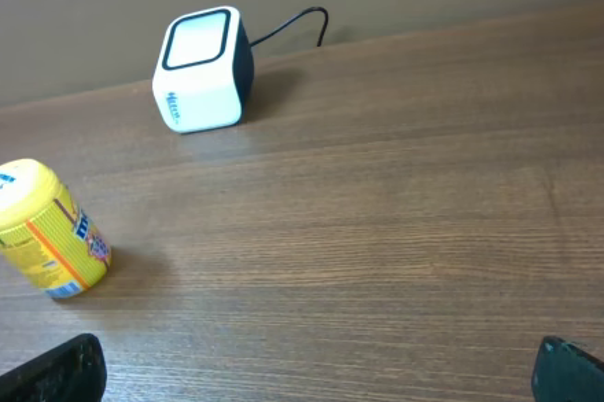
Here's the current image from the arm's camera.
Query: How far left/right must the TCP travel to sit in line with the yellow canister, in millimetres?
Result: About 185 mm to the left.
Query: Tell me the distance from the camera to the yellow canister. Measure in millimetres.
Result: Around 274 mm.
